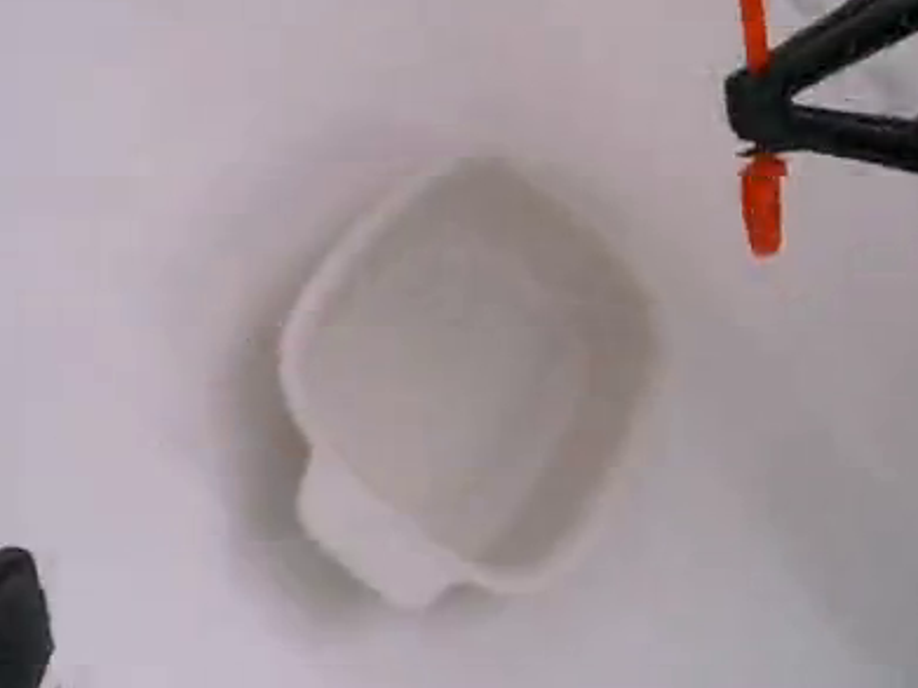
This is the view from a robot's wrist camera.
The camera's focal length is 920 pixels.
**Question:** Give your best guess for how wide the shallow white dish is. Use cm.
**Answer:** Looks like 14.5 centimetres.

